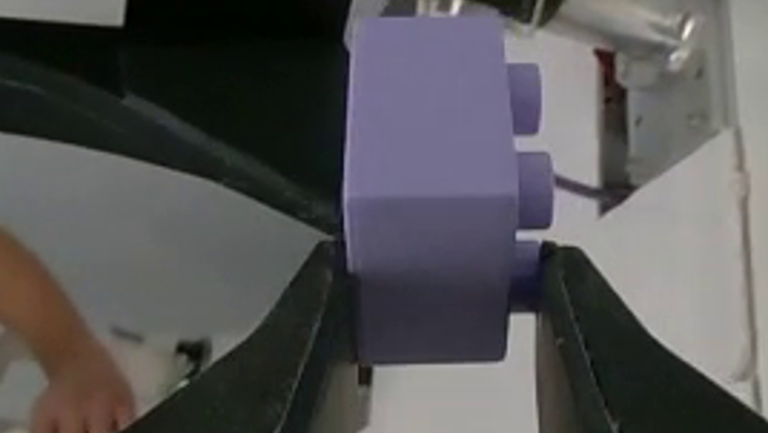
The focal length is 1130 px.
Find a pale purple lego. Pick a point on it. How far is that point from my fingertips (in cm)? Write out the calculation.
Where the fingertips would meet: at (452, 264), depth ≈ 14.9 cm
Pale purple lego: at (442, 187), depth ≈ 12.6 cm
Ahead = object depth - fingertip depth = 12.6 - 14.9 = -2.3 cm
Right of the fingertips ≈ -0.1 cm
Down from the fingertips ≈ -1.2 cm
Straight-line distance = √(ahead² + right² + down²) = √((-2.3)² + (-0.1)² + (-1.2)²) = 2.6 cm
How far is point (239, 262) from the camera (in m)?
1.531
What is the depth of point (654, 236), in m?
0.600
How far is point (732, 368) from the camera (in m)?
0.509
